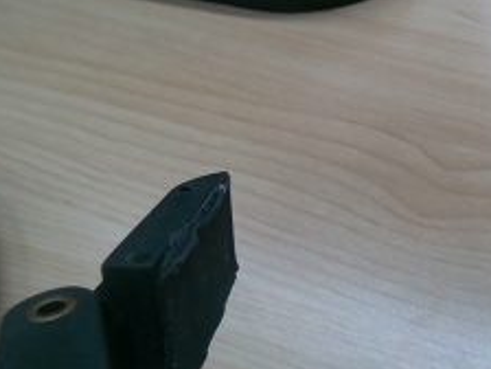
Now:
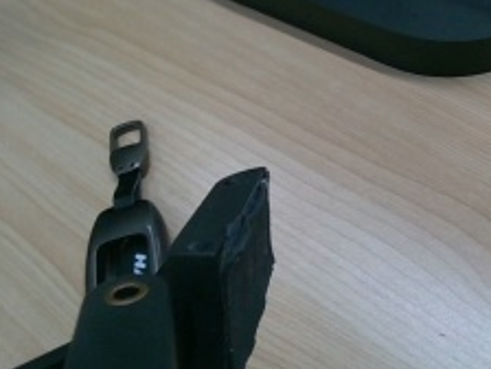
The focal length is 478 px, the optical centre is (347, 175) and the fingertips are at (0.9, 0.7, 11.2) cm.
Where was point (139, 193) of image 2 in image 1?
out of view
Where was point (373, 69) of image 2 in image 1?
[239, 15]
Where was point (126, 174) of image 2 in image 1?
out of view
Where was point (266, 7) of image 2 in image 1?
out of view
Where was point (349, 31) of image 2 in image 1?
out of view
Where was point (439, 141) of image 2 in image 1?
[322, 70]
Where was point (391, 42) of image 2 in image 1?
out of view
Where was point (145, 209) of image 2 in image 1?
out of view
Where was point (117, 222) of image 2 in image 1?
out of view
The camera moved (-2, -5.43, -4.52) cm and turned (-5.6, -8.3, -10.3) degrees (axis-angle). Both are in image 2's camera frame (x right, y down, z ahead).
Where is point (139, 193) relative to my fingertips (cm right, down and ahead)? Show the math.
Same point in image 1: out of view, so can't triangulate
Estimated depth ≈ 25.9 cm
Right of the camera = (x - centre x) · depth / focal length = (139 - 347) · 25.9 / 478 = -11.3 cm
Down from the camera = (y - centre y) · depth / focal length = (193 - 175) · 25.9 / 478 = 1.0 cm
Offset = (right, down, depth) - fingertips = (-11.3, 1.0, 25.9) - (0.9, 0.7, 11.2) = (-12.2, 0.3, 14.7) cm
Would closing now pinch that exact spot? no
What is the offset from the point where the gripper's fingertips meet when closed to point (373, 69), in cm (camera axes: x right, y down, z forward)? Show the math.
Same point in image 1: (239, 15)
Lens distortion: small
Corrected for the turn = (239, 15) rotated by (5.6, 8.3, 10.3) degrees = (342, -46)
Shift in y = -46 - 69 = -115 px
Pixels from centre = -46 - 175 = -221 px
Depth = (focal length · move down - pixels from centre · move ahead) / shift = (478 · (-5.43) - (-221) · (-4.52)) / (-115) = (-2595.54 - 998.92) / (-115) = -3594.46 / (-115) = 31.3 cm
Right of the camera = (x - centre x) · depth / focal length = (373 - 347) · 31.3 / 478 = 1.7 cm
Down from the camera = (y - centre y) · depth / focal length = (69 - 175) · 31.3 / 478 = -6.9 cm
Offset = (right, down, depth) - fingertips = (1.7, -6.9, 31.3) - (0.9, 0.7, 11.2) = (0.8, -7.6, 20.1) cm
Would closing now pinch that exact spot? no
